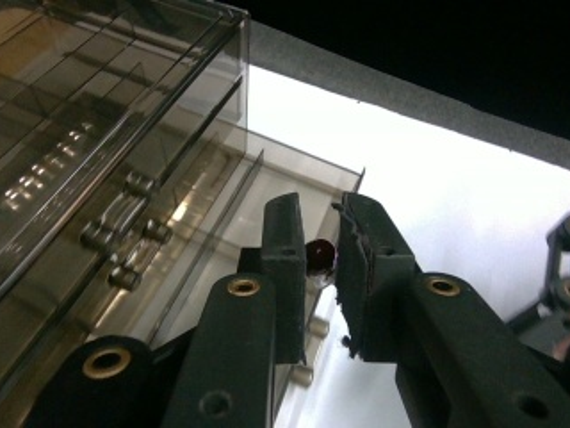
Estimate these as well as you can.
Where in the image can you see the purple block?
No purple block in view, so I can't say.
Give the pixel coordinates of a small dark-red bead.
(317, 257)
